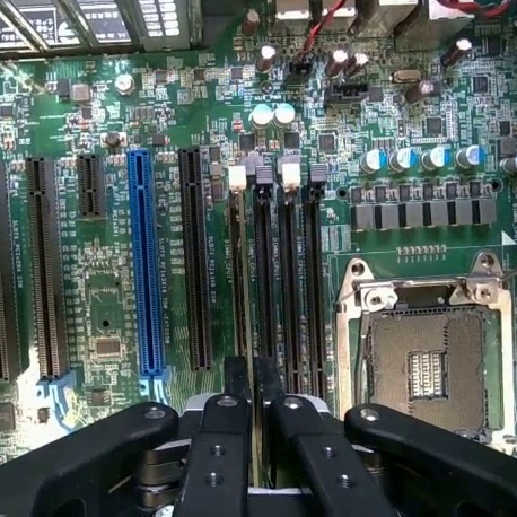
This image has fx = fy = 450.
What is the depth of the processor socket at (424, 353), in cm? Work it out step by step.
Actual span ~ 7.8 cm
Edges: (336, 355), (513, 351)
Apparent span = sqrt((513 - 336)**2 + (355 - 351)**2) = 177 px
Distance from the camera = focal length * actual span / apparent span = 450 * 7.8 / 177 = 19.8 cm
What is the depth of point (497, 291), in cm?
18.6
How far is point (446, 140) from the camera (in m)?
0.188
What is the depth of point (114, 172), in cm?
18.7
